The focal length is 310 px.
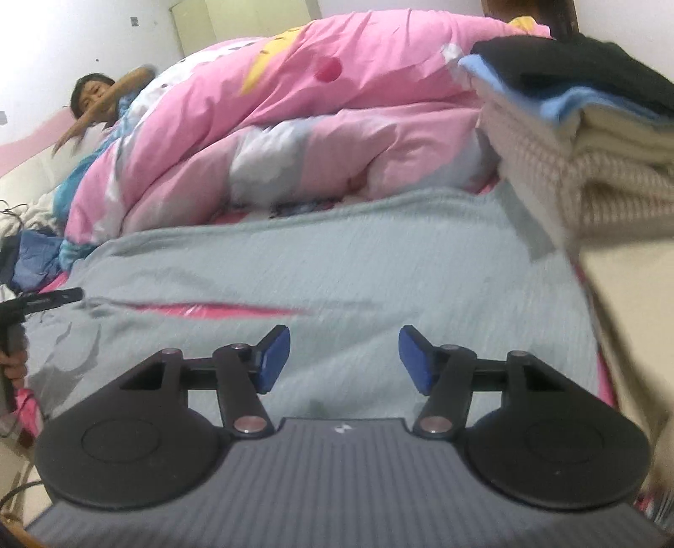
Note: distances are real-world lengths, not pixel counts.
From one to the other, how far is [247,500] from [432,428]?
4.1 centimetres

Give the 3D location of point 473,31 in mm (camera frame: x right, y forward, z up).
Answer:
(218, 367, 421)

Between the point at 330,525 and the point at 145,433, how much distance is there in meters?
0.044

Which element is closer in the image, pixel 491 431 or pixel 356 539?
pixel 356 539

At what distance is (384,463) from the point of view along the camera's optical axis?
2.05 inches

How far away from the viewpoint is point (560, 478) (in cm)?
4.0

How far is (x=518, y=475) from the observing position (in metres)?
0.044

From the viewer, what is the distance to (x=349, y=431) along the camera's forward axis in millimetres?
62

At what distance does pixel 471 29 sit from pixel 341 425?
589 mm

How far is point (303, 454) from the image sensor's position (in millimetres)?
54

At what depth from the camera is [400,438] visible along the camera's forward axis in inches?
2.34

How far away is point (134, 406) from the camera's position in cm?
6.0

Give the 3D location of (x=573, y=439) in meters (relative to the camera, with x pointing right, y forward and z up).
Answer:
(0.051, 0.049, -0.035)

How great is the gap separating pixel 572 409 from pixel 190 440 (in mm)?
89

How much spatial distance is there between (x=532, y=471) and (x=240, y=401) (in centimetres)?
6.8

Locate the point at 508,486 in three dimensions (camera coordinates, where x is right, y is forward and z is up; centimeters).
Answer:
(3.0, 4.2, -3.7)

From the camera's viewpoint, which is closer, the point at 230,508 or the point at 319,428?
the point at 230,508

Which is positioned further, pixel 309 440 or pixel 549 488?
pixel 309 440

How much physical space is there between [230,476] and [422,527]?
3.5 centimetres

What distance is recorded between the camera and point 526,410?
6.2 cm

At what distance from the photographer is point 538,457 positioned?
4.7cm
